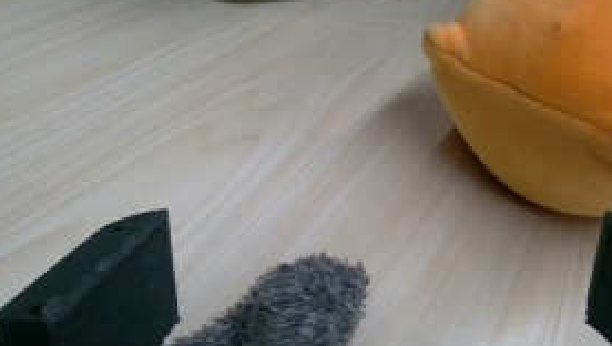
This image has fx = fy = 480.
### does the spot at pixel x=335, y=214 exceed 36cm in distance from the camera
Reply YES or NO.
NO

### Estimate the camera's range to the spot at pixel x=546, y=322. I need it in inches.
7.0in

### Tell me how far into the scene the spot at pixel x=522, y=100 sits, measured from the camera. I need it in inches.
7.1in

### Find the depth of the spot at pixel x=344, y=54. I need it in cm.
29.3cm

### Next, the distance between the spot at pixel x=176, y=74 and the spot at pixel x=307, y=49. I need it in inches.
3.1in

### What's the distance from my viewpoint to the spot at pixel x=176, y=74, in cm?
25.3cm

